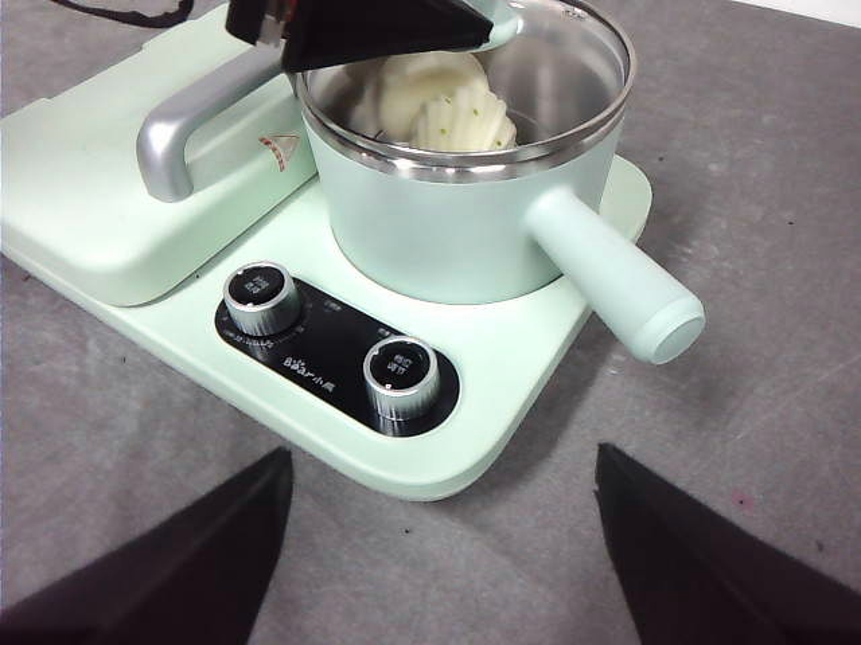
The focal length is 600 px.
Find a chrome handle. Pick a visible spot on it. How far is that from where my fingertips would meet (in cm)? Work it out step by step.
Where the fingertips would meet: pixel (446, 465), depth ≈ 12.3 cm
Chrome handle: pixel (175, 120), depth ≈ 29.6 cm
Ahead = object depth − fingertip depth = 29.6 − 12.3 = 17.3 cm
Right of the fingertips ≈ -13.0 cm
Down from the fingertips ≈ -12.7 cm
Total distance = √(ahead² + right² + down²) = √(17.3² + (-13.0)² + (-12.7)²) = 25.1 cm
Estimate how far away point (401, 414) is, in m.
0.263
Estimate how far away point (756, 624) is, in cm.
6.9
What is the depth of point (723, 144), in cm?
47.9
